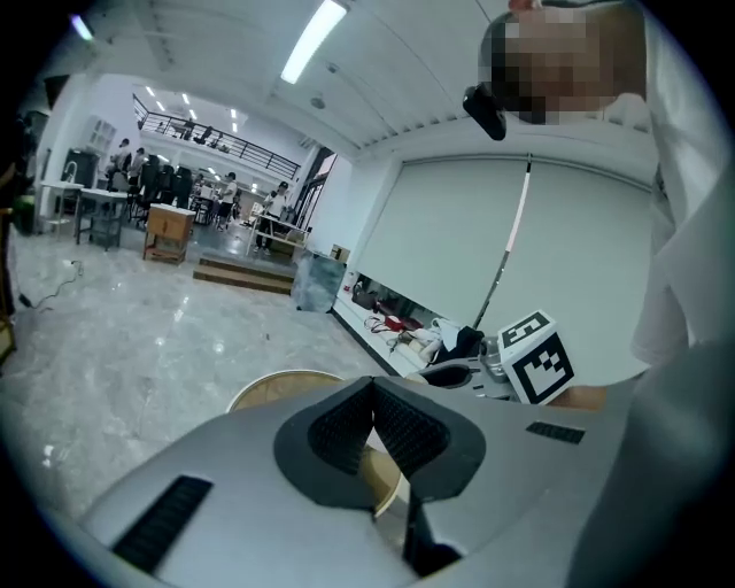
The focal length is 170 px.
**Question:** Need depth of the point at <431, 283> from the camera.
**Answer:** 1.74 meters

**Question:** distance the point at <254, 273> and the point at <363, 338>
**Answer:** 1.94 meters

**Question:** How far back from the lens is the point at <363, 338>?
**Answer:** 1.99 meters

